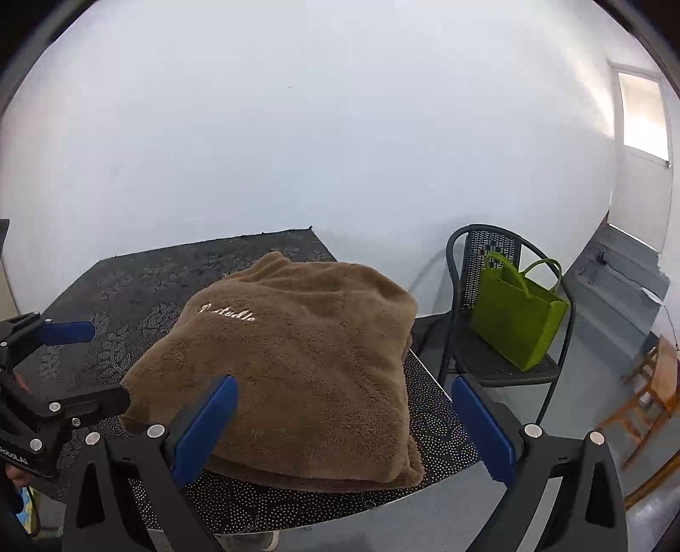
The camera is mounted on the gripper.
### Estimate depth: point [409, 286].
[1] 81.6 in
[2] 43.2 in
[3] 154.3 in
2

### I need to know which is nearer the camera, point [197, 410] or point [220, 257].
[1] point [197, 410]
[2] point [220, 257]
1

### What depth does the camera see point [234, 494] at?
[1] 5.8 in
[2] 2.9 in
1

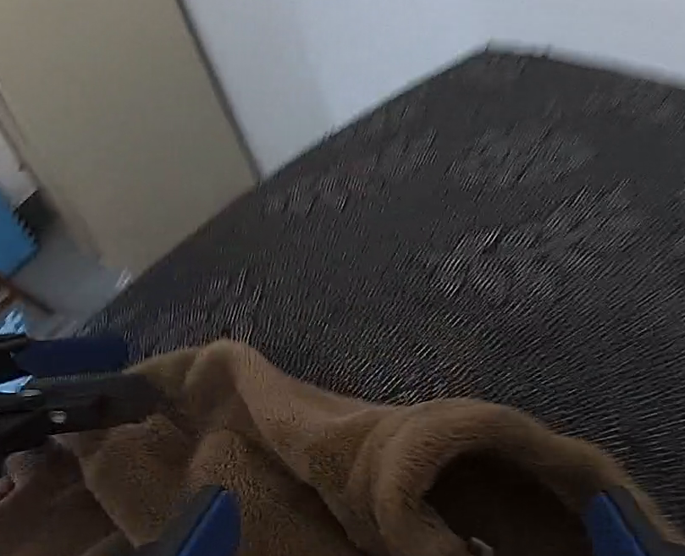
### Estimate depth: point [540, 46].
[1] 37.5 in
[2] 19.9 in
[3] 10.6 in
2

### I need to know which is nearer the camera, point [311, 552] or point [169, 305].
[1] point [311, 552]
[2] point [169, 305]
1

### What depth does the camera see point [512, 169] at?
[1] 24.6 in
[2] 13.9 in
2

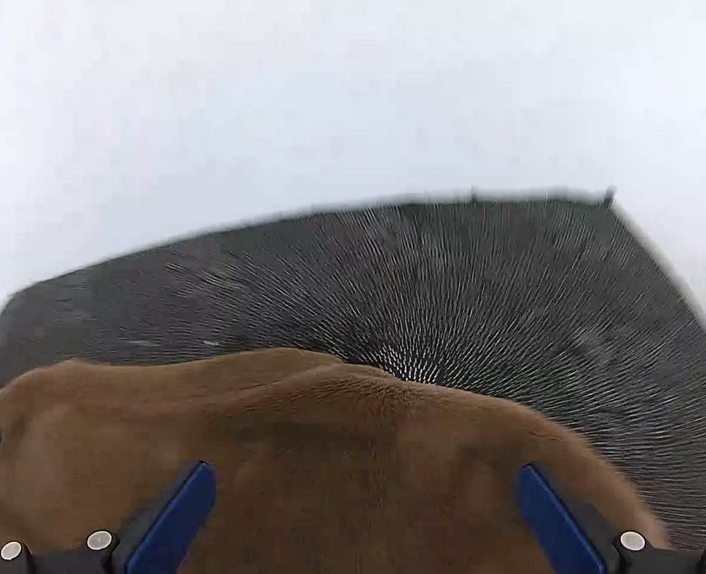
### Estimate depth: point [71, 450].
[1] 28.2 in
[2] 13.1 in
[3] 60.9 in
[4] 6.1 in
4

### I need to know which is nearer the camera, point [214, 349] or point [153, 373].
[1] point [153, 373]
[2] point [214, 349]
1

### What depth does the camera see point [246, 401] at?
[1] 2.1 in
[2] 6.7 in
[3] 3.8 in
2

